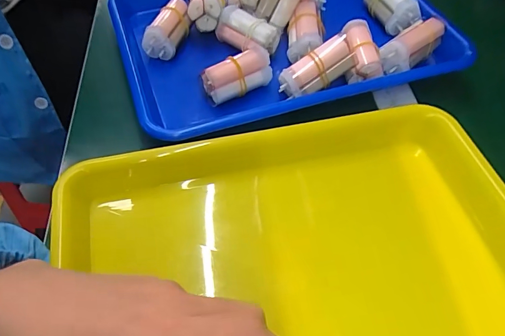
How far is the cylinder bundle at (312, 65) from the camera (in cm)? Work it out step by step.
Edge pixels: (279, 91), (348, 45)
Actual size ≈ 7.6 cm
Size in pixels = √((348 - 279)² + (91 - 45)²) = 83 px
Focal length ≈ 370 px
Depth = focal length · actual size / size in pixels = 370 · 7.6 / 83 = 33.9 cm
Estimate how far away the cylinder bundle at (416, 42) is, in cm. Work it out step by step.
Edge pixels: (382, 68), (443, 23)
Actual size ≈ 7.5 cm
Size in pixels = √((443 - 382)² + (68 - 23)²) = 76 px
Depth = focal length · actual size / size in pixels = 370 · 7.5 / 76 = 36.5 cm
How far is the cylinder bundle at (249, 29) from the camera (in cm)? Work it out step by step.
Edge pixels: (222, 11), (278, 42)
Actual size ≈ 6.7 cm
Size in pixels = √((278 - 222)² + (42 - 11)²) = 64 px
Depth = focal length · actual size / size in pixels = 370 · 6.7 / 64 = 38.7 cm
